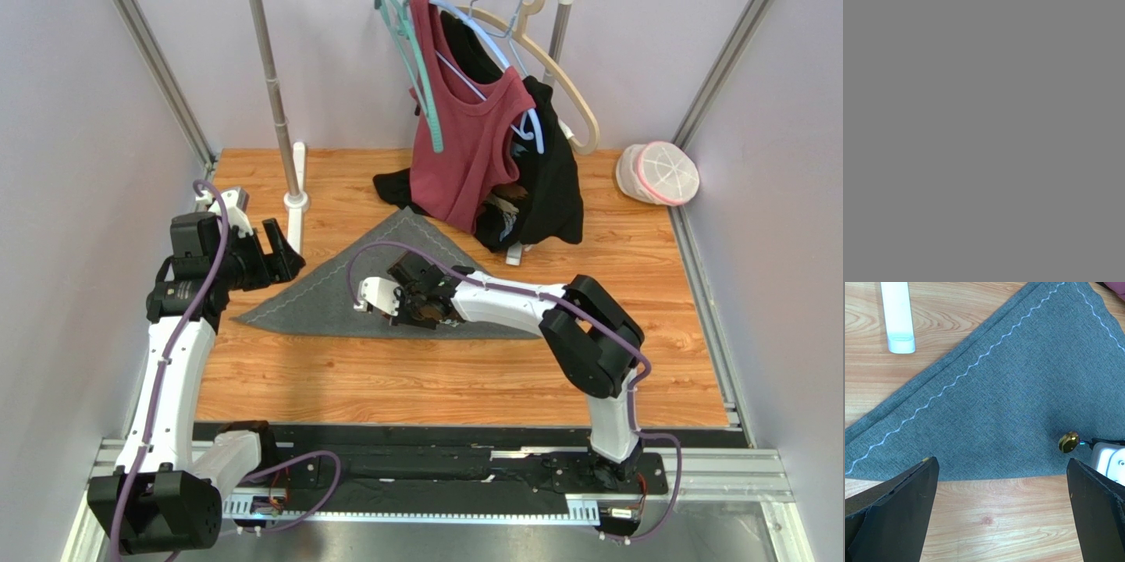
find the forward offset of the napkin at x=1014, y=392 from the fingertips along the gripper's pointing direction
a. 2.5 cm
b. 10.2 cm
c. 5.1 cm
d. 20.4 cm
Answer: d
I need to line up with the napkin at x=1014, y=392. How far sideways? In cm, please.
Answer: 1.5 cm to the right
